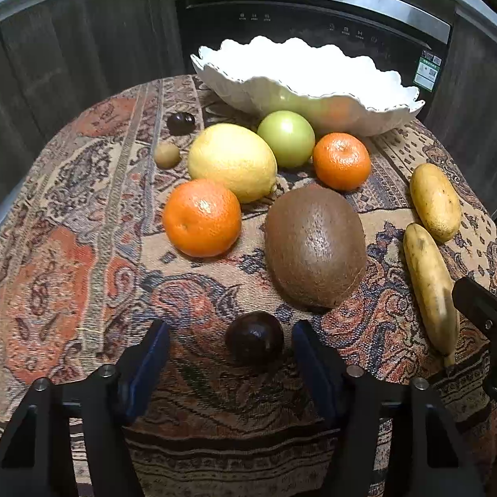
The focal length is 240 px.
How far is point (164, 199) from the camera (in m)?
0.18
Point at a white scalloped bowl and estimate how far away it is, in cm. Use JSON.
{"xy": [341, 94], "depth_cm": 13.3}
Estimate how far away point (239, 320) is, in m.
0.11
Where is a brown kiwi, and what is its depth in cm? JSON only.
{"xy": [315, 251], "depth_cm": 10.2}
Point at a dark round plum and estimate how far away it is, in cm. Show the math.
Pixel: (253, 338)
Endpoints: (228, 348), (282, 330)
Apparent span = √((282 − 228)² + (348 − 330)²) = 57 px
Physical span ≈ 2.7 cm
Distance = focal length × physical span ÷ apparent span = 240 × 2.7 ÷ 57 = 11.4 cm
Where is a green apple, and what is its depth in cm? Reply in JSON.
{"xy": [286, 131], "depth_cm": 16.1}
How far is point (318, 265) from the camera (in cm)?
10.1
